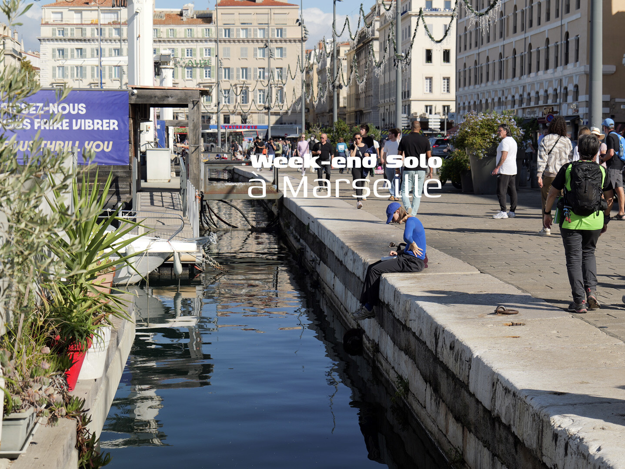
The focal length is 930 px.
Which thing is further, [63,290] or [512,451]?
[63,290]

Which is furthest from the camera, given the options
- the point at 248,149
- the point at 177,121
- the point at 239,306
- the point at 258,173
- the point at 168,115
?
the point at 248,149

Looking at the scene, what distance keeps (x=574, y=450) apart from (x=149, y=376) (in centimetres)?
590

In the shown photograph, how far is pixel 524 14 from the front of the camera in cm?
6279

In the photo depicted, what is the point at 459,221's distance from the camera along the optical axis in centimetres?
1606

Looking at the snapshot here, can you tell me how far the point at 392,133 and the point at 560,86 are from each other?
4043 centimetres

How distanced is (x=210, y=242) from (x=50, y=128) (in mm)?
3566

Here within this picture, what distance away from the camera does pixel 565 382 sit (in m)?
5.11

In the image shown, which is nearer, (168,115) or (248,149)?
(168,115)

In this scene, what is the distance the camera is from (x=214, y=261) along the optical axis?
1643 cm

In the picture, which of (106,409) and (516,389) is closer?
(516,389)

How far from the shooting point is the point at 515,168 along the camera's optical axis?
1538 cm

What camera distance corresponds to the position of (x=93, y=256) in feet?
22.5

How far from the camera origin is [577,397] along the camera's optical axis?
4822mm

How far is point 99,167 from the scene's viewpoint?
17.5 metres

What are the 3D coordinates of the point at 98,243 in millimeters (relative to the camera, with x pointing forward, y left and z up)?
(6847, 1557, -68)

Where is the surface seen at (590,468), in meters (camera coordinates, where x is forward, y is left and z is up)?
(4.05, -1.22, -1.03)

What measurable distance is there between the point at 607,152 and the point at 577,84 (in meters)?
40.7

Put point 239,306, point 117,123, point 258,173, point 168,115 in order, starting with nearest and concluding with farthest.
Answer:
1. point 239,306
2. point 117,123
3. point 258,173
4. point 168,115

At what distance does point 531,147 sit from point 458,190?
5.64 m

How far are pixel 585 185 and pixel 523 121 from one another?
2053 cm

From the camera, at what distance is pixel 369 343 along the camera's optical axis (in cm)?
998

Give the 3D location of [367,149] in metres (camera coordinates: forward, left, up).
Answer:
(27.12, -1.61, 2.47)
